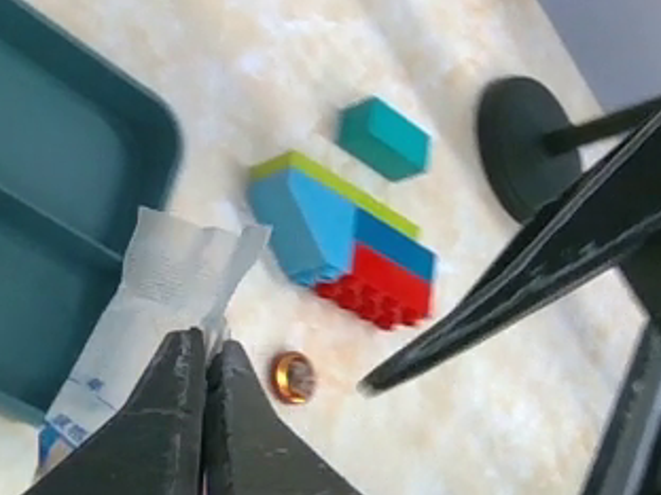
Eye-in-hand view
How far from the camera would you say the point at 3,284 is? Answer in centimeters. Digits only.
35.5
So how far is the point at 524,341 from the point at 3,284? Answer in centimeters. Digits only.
36.9
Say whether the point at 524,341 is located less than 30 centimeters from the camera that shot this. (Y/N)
N.
